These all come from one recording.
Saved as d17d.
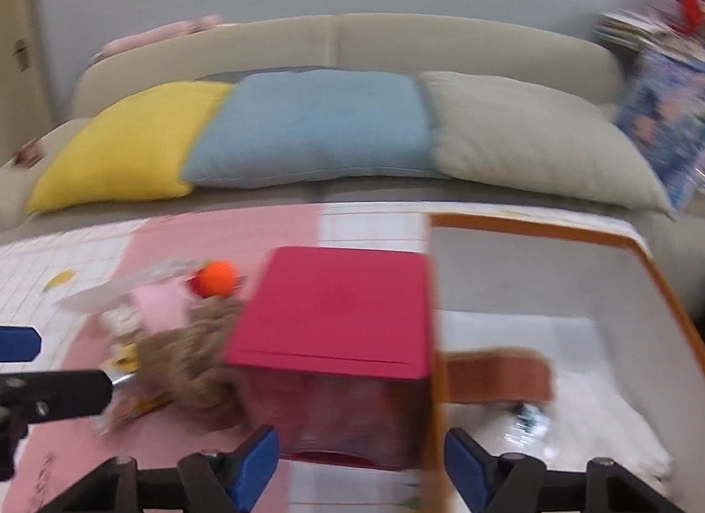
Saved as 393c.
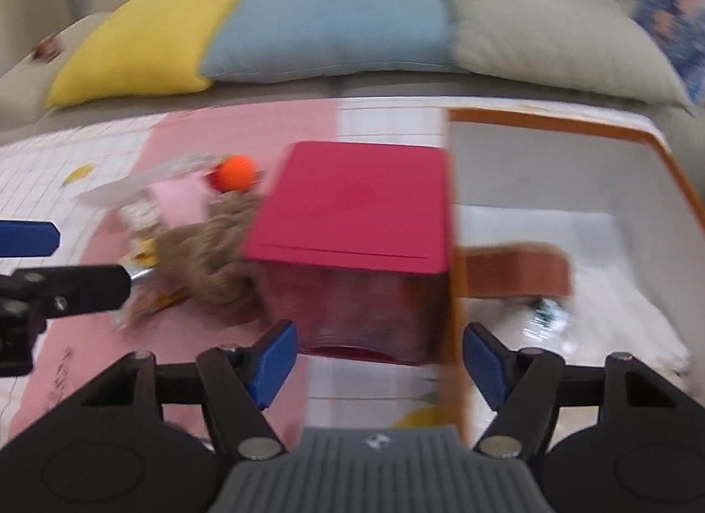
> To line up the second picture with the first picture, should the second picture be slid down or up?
down
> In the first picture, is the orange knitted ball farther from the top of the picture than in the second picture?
yes
